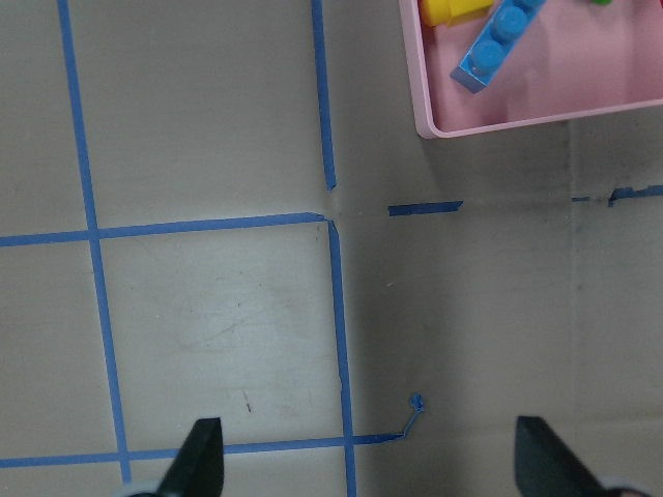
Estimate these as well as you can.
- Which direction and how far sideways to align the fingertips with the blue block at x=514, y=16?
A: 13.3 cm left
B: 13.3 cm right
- B: 13.3 cm right
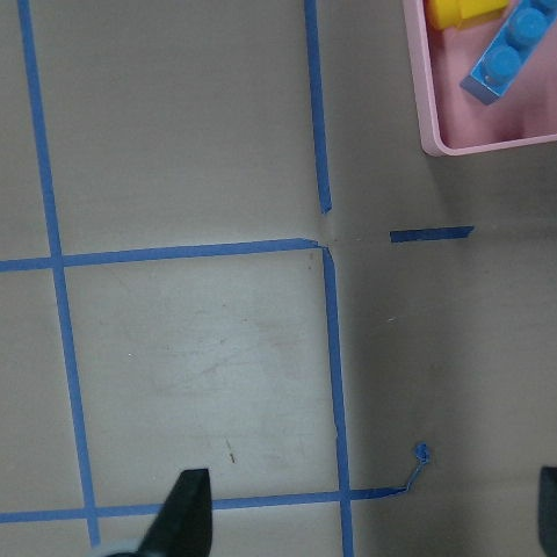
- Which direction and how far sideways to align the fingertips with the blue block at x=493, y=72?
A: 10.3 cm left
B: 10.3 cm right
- B: 10.3 cm right
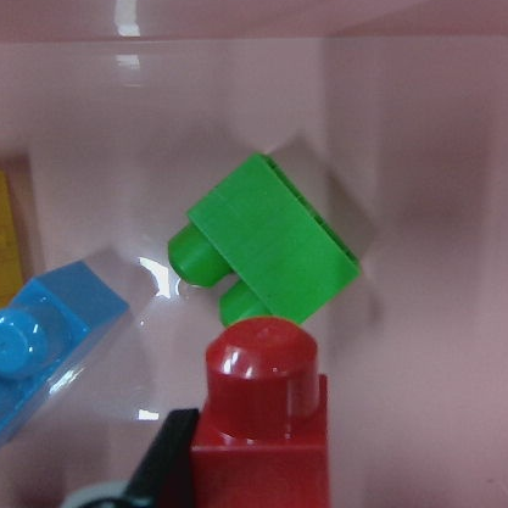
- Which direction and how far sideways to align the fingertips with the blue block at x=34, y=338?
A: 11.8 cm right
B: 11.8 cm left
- B: 11.8 cm left
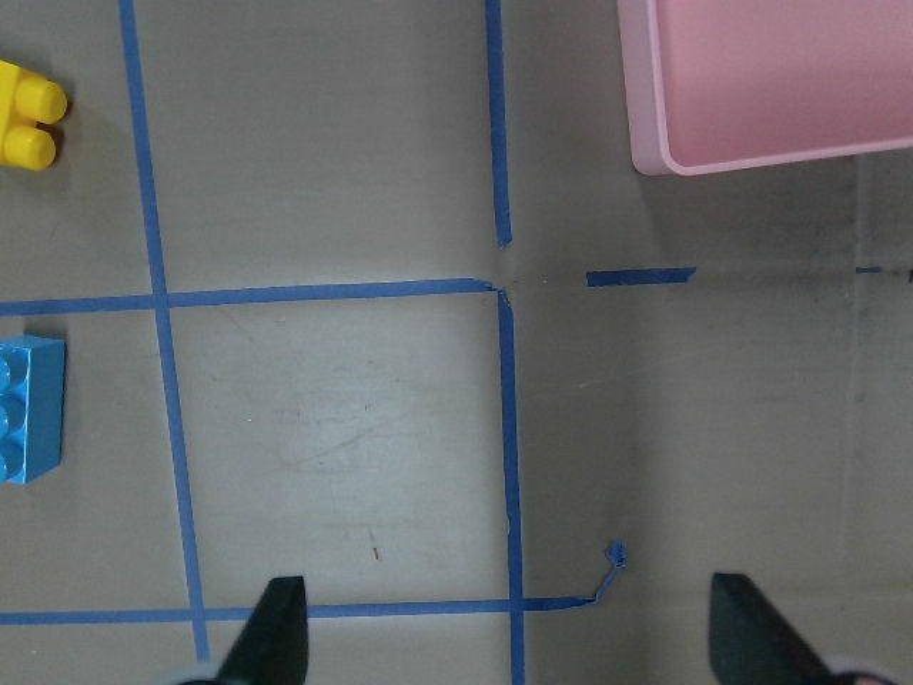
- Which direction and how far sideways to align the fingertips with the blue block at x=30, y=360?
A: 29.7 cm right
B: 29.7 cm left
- B: 29.7 cm left
